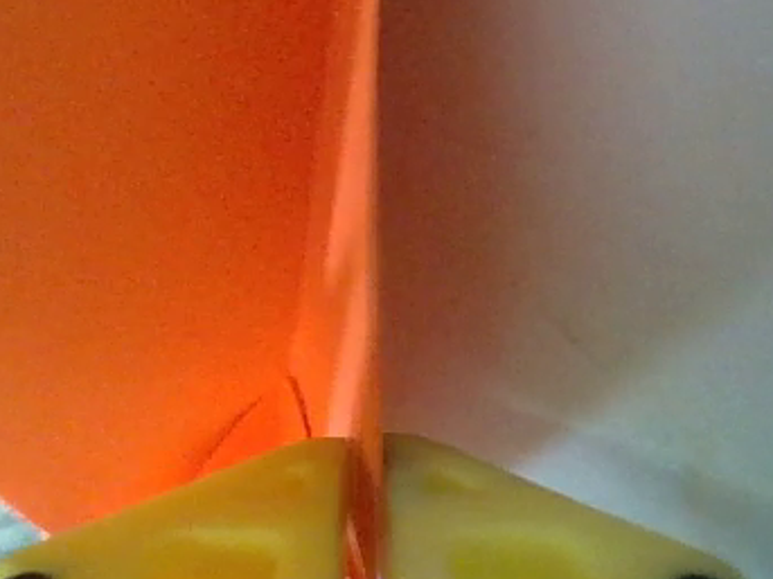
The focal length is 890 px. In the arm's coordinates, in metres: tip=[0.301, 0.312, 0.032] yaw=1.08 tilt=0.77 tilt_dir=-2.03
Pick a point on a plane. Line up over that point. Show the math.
Plane: at (19, 118)
Spot straight below the gripper: (475, 390)
Gap right in the image ≈ -0.030 m
Gap up in the image ≈ 0.039 m
Image right, in the arm's axes = (cos(yaw), sin(yaw)) = (cos(1.08), sin(1.08)) = (0.471, 0.882)
Image up, in the arm's axes = (-sin(yaw), cos(yaw)) = (-0.882, 0.471)
Move = gap right × image right + gap up × image up = -0.030 × (0.471, 0.882) + 0.039 × (-0.882, 0.471) = (-0.049, -0.008) m
Goal = tip + move = (0.301, 0.312) + (-0.049, -0.008) = (0.252, 0.304) m
Distance to move = √((-0.049)² + (-0.008)²) = 0.050 m
Lined up to begin with (within 0.02 m)? 0.050 ≥ 0.02, so no
